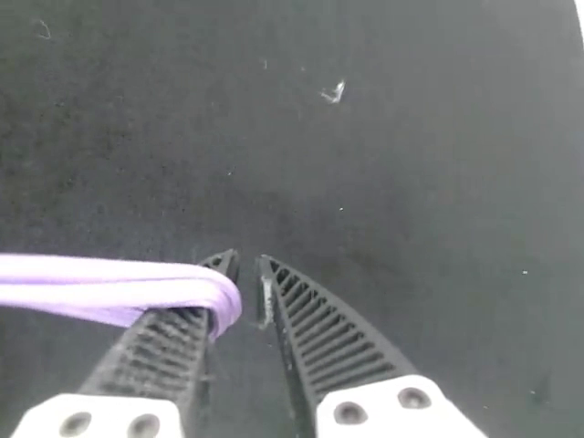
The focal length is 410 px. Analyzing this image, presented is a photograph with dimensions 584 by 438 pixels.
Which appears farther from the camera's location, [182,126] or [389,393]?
[182,126]

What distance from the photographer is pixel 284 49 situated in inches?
11.37

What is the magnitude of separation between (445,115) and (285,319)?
273 millimetres

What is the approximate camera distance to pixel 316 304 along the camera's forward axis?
112mm

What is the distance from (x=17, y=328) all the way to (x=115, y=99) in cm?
13.5

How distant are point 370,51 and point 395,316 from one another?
0.649 ft

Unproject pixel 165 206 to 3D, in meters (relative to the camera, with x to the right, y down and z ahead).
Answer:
(-0.079, -0.008, 0.242)

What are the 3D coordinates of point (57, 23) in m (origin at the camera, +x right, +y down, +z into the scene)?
(-0.141, -0.115, 0.240)

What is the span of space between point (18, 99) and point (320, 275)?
199mm

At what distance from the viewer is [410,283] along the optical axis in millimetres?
278

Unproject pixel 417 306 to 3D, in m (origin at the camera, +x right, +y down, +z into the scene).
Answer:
(0.079, 0.058, 0.277)

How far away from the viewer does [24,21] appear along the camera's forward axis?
0.234m

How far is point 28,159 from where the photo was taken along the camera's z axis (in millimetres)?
223

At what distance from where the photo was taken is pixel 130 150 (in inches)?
9.56

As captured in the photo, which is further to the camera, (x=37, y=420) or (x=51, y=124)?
(x=51, y=124)

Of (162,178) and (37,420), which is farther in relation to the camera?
(162,178)

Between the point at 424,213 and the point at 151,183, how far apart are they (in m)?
0.186

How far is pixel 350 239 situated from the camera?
27.0 centimetres

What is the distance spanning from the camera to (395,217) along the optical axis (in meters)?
0.286

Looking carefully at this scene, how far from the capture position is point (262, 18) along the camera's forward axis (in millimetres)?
289

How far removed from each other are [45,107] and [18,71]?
2.4cm
